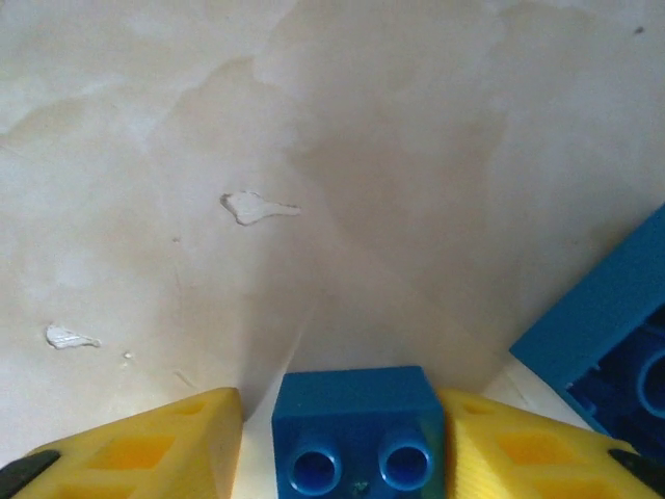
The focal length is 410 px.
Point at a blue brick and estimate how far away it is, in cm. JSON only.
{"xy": [358, 434], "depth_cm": 7.5}
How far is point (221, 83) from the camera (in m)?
0.09
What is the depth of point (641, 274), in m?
0.07
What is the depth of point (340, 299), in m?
0.09
